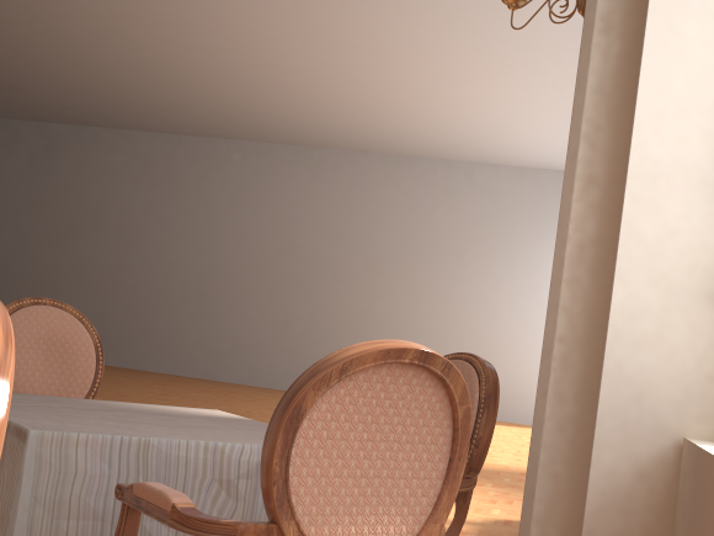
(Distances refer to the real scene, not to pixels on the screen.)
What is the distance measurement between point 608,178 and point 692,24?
1.36 ft

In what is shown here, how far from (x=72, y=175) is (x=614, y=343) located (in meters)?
17.2

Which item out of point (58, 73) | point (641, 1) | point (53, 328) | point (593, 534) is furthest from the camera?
point (58, 73)

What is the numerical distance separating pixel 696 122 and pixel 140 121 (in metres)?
15.8

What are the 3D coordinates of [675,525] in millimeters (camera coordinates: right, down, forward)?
(715, 578, 2436)

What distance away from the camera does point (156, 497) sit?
6.08ft

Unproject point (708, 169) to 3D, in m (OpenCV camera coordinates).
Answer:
(0.81, -0.23, 2.55)

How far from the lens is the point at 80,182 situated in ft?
61.4

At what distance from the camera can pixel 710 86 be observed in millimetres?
2562

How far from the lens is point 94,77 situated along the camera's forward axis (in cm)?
1476

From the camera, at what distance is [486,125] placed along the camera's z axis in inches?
574

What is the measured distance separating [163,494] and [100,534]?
32 centimetres

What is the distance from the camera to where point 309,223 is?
58.6 ft

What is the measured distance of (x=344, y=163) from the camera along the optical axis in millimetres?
17840

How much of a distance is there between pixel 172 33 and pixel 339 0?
266 cm

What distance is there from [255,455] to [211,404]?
10.4 m

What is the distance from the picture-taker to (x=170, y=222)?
18.3m

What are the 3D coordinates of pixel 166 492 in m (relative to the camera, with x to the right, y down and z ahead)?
(-0.32, 0.38, 1.84)

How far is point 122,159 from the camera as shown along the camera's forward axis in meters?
18.6

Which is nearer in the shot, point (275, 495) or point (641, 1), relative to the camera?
point (275, 495)

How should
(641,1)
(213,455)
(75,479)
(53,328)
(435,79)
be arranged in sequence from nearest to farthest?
(75,479), (213,455), (641,1), (53,328), (435,79)

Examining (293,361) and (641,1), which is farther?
(293,361)
